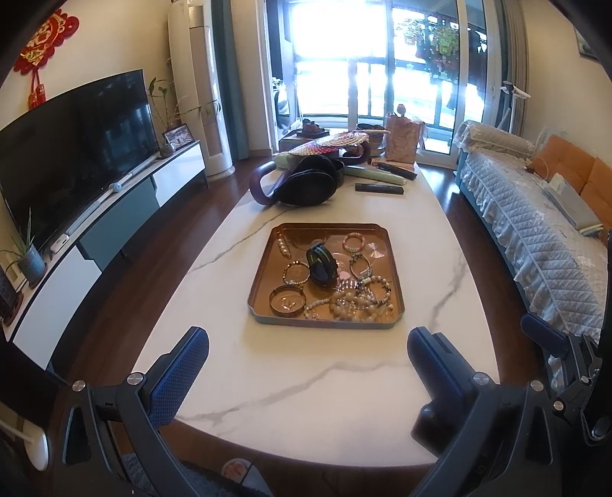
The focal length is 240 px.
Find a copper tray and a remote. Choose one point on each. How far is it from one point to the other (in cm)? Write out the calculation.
Copper tray: pixel (298, 235), depth ≈ 52.0 cm
Remote: pixel (360, 187), depth ≈ 67.2 cm
Difference across the image ≈ 24.2 cm
Depth difference = 67.2 - 52.0 = 15.2 cm
Distance = √(difference across the image² + depth difference²) = √(24.2² + 15.2²) = 28.6 cm
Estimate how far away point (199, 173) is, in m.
1.67
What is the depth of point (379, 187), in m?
0.66
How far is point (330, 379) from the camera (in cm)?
28.9
